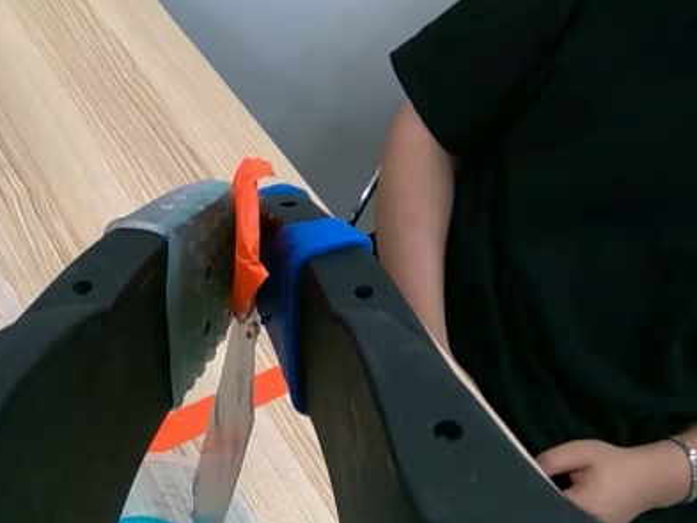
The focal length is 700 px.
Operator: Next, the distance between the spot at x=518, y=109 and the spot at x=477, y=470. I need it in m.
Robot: Around 0.660 m.
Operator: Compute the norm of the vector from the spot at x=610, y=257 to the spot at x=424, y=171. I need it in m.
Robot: The distance is about 0.201 m.
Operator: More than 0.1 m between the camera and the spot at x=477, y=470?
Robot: No.
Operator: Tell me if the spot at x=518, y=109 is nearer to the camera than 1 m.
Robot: Yes.
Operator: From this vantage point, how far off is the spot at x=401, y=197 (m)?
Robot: Maybe 0.733 m.
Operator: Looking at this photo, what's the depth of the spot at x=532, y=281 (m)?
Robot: It's roughly 0.668 m from the lens.
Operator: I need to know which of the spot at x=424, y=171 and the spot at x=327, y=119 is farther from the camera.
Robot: The spot at x=327, y=119 is further away.
